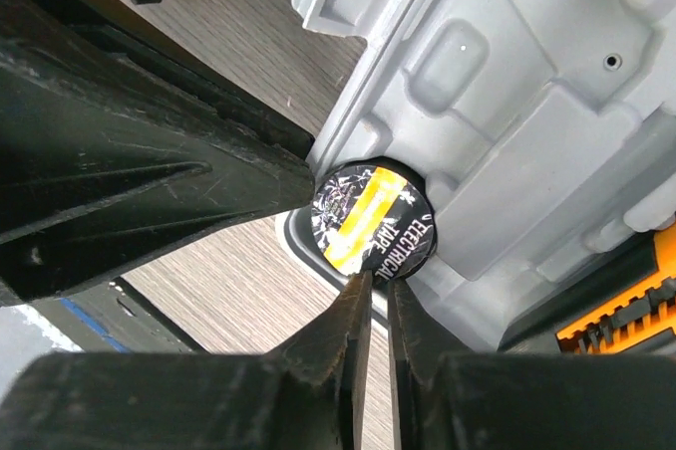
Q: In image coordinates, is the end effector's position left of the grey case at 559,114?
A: Yes
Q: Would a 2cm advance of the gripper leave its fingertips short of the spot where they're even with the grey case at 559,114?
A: No
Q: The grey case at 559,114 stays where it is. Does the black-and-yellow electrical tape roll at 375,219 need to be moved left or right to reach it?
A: right
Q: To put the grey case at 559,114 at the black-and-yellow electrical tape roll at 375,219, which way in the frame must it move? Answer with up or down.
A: down
